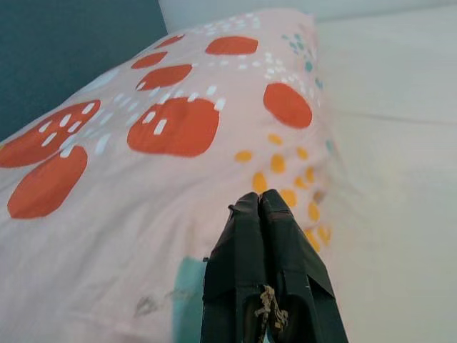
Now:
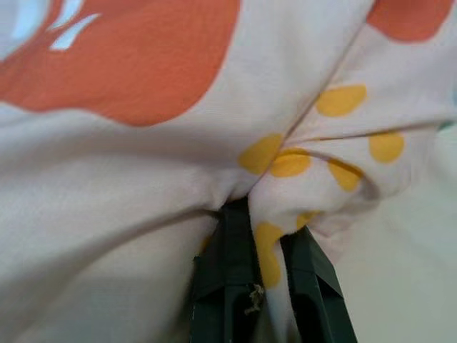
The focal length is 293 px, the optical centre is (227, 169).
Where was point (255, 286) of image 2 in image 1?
on the gripper
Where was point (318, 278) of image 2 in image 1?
on the gripper
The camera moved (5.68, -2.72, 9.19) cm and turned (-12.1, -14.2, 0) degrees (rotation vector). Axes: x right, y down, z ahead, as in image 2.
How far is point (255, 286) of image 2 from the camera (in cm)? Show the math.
In image 1: it moves with the camera, so can't triangulate
Depth by eye: about 6.4 cm
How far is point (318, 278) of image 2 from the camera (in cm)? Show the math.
In image 1: it moves with the camera, so can't triangulate
Depth by eye: about 6.5 cm
